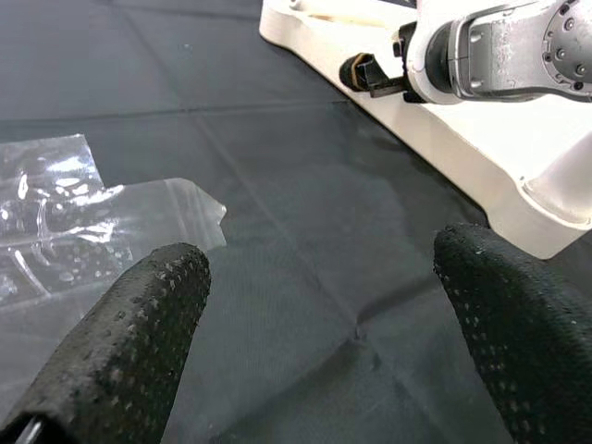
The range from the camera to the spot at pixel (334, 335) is 173 millimetres.
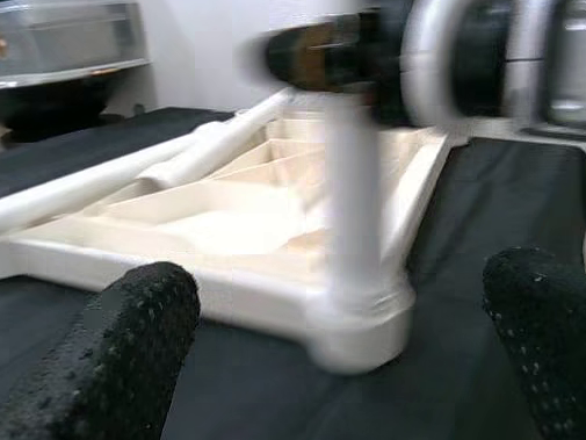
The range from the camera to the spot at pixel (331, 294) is 267 millimetres.
